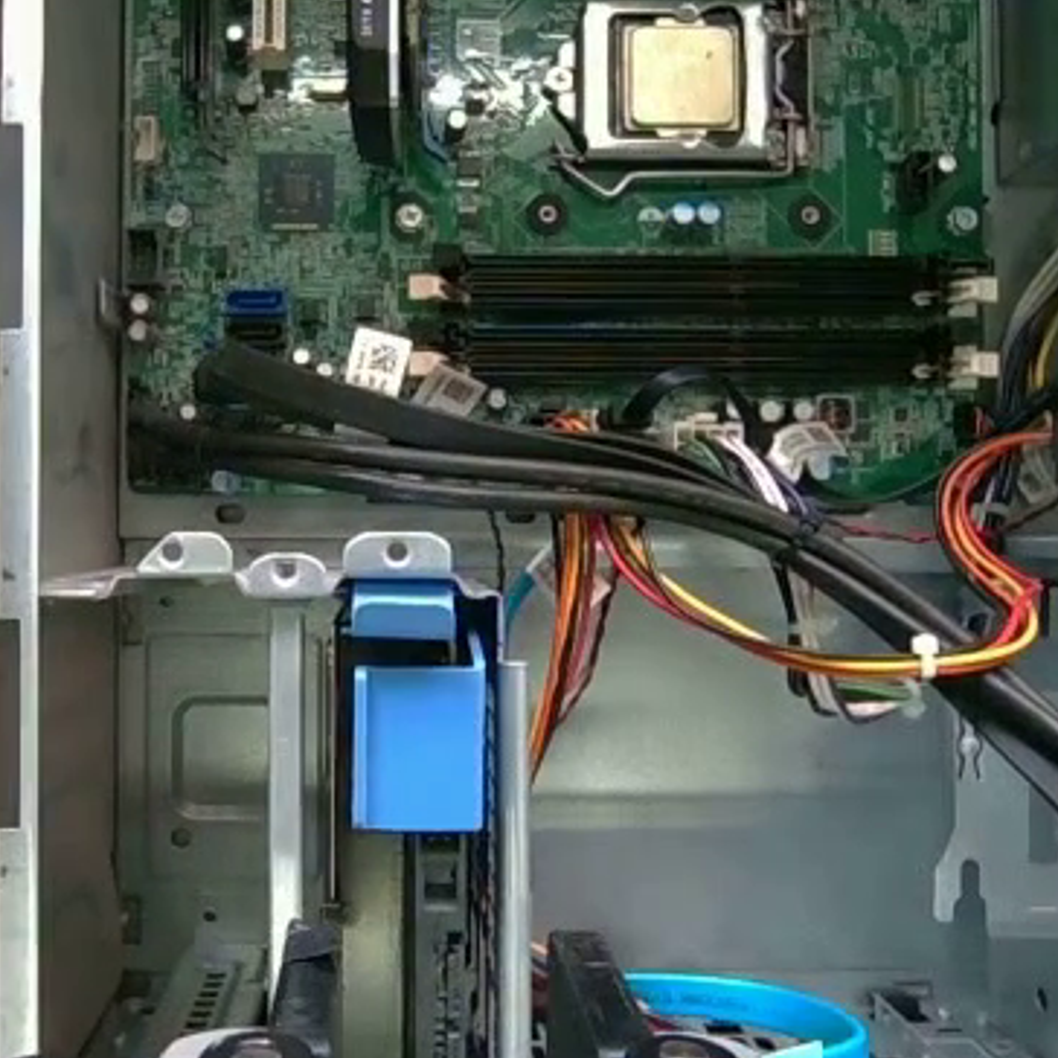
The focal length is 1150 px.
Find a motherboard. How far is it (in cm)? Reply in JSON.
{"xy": [614, 68], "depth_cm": 32.4}
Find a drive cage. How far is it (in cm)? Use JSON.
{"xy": [286, 751], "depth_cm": 18.8}
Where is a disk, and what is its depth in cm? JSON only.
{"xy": [417, 736], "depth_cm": 18.3}
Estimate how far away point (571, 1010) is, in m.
0.14
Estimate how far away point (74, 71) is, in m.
0.28
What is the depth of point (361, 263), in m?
0.33
